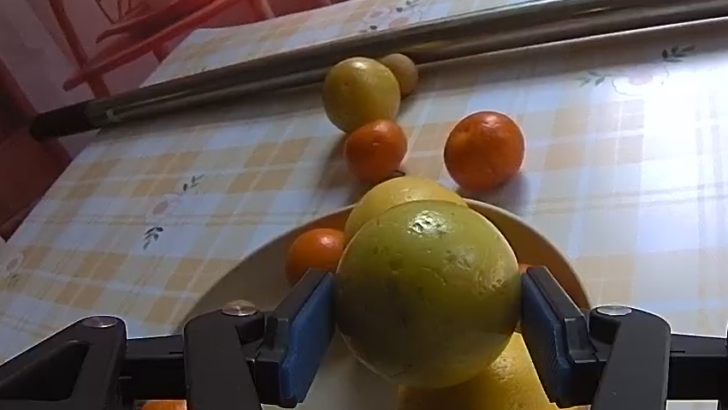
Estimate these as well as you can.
I'm about to grab the orange @ 482,153. How wide is it? -> About 3.8 centimetres
I'd like the distance from the camera to the orange @ 482,153. -> About 29.4 centimetres
What's the range from the camera to the yellow-green fruit @ 425,281? -> About 12.5 centimetres
What is the Euclidean distance between the yellow-green fruit @ 425,281 and the orange @ 482,153? -> About 17.3 centimetres
